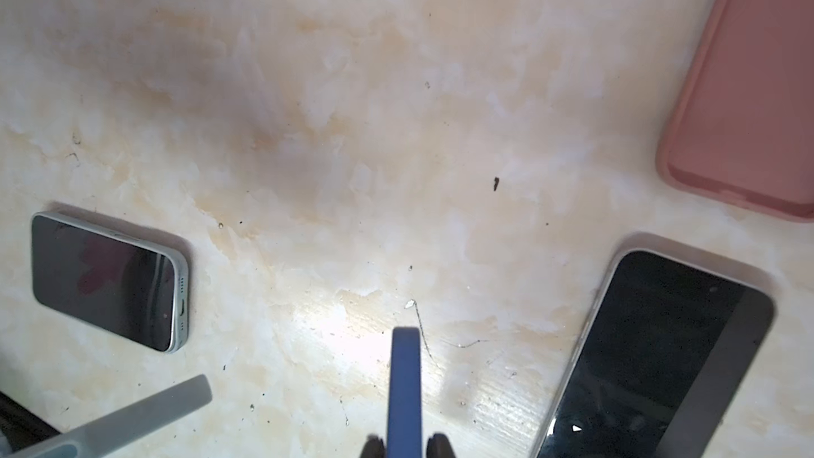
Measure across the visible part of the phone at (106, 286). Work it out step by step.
Physical size ~ 7.5 cm
Opposite edges: (95, 325), (123, 234)
Size in the image = sqrt((123 - 95)**2 + (325 - 234)**2) = 95 px
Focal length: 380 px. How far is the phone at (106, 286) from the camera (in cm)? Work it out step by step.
Distance = focal length * physical size / size in the image = 380 * 7.5 / 95 = 30.0 cm
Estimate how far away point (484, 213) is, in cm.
21.5
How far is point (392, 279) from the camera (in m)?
0.235
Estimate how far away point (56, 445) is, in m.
0.108
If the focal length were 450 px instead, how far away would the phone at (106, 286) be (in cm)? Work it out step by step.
Distance = focal length * physical size / size in the image = 450 * 7.5 / 95 = 35.5 cm
